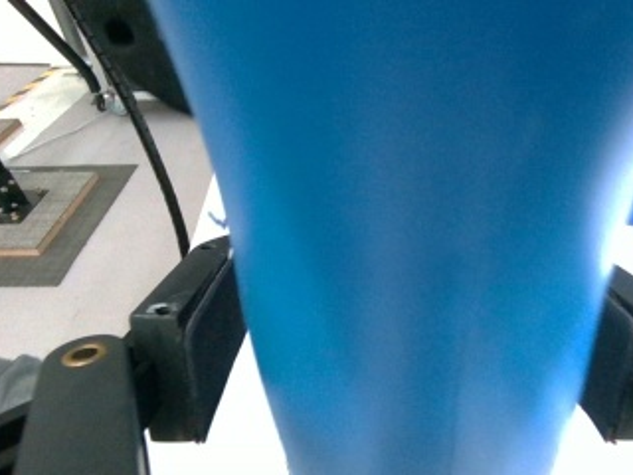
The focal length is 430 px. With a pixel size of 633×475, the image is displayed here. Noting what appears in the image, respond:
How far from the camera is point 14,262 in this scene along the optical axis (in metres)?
1.280

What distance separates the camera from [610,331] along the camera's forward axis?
0.231 ft

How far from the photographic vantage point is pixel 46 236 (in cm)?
133.2

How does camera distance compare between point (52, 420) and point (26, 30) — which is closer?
point (52, 420)

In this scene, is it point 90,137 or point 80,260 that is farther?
point 90,137

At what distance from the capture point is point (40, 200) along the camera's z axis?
1465 mm

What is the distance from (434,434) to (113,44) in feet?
0.280

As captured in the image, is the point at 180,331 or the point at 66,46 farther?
the point at 66,46

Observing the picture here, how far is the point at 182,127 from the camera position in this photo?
6.198ft

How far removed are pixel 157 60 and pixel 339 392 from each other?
0.213 feet

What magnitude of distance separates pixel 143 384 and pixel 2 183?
63.39 inches

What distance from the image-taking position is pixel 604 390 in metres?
0.072

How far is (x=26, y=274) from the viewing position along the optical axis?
124.0cm

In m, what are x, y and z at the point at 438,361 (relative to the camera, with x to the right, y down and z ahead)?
(0.018, 0.018, 0.062)

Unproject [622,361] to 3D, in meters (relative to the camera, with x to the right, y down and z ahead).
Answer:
(0.051, 0.021, 0.067)

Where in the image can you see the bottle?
[410,246]

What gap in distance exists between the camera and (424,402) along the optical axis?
6.6 cm

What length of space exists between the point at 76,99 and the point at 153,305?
2.478 meters
